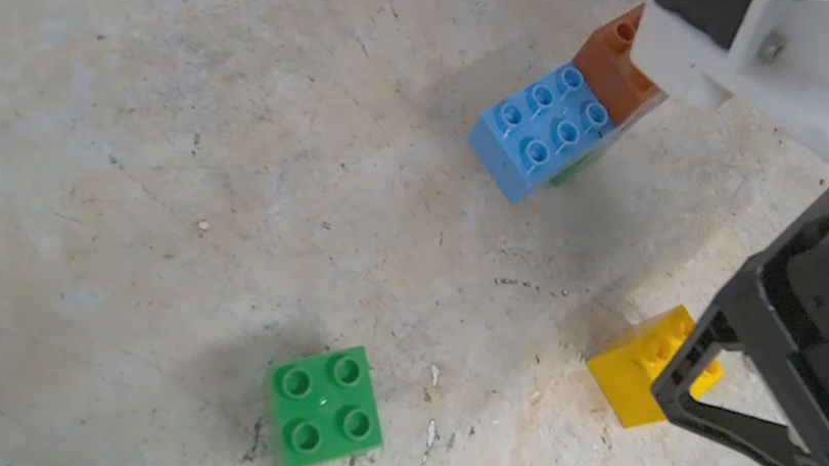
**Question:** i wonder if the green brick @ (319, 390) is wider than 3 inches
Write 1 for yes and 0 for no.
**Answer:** 0

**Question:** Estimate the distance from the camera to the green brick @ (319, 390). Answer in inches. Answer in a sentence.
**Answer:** Relative to the camera, the green brick @ (319, 390) sits at a depth of 8.6 inches.

